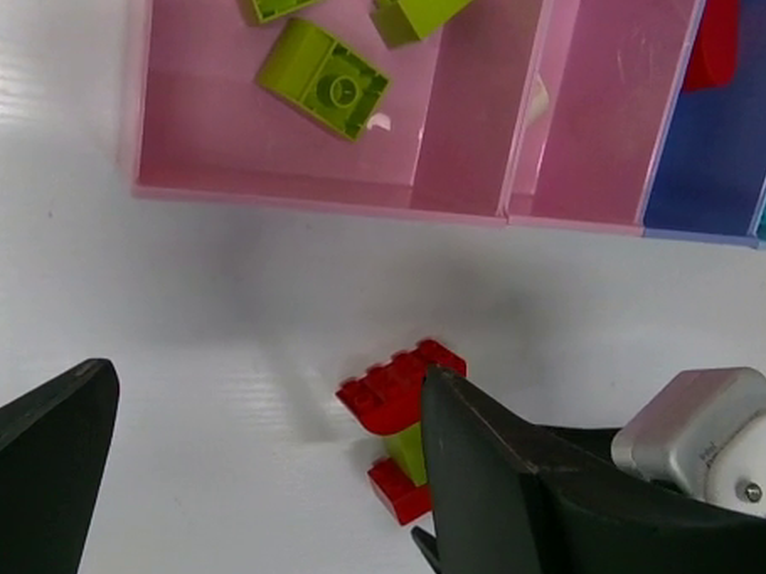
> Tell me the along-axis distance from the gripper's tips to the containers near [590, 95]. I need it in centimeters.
Roughly 20.0 centimeters.
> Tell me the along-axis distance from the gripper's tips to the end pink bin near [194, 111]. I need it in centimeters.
Roughly 16.2 centimeters.
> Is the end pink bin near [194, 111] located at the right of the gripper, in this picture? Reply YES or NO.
NO.
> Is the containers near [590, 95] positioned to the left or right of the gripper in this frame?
Right.
